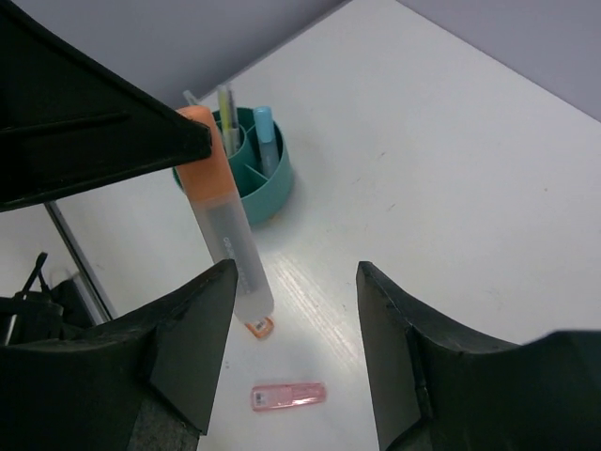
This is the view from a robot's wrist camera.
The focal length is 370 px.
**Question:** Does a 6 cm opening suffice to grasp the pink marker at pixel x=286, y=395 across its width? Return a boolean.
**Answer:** True

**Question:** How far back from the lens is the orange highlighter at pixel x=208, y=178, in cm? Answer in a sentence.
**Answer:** In this image, the depth of the orange highlighter at pixel x=208, y=178 is roughly 17.0 cm.

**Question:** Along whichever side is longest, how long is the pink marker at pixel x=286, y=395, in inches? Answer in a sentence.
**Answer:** The real-world length of the pink marker at pixel x=286, y=395 comes to approximately 3.4 in.

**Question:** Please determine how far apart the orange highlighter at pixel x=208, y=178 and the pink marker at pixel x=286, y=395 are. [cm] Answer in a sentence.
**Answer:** As the crow flies, the orange highlighter at pixel x=208, y=178 to the pink marker at pixel x=286, y=395 is 32.9 cm.

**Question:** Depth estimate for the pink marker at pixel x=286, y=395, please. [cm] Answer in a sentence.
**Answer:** The z-distance from the camera to the pink marker at pixel x=286, y=395 is 41.7 cm.

